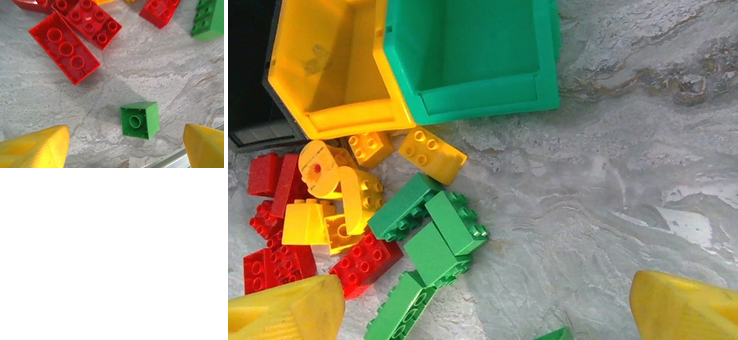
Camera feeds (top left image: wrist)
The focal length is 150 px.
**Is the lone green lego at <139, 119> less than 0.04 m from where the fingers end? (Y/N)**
N

